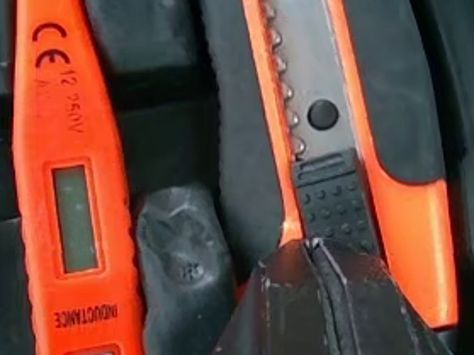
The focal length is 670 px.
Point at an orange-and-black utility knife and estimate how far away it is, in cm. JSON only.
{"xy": [332, 150], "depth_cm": 10.8}
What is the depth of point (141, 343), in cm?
10.5
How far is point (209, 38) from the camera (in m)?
0.114
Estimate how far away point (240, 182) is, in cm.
11.0
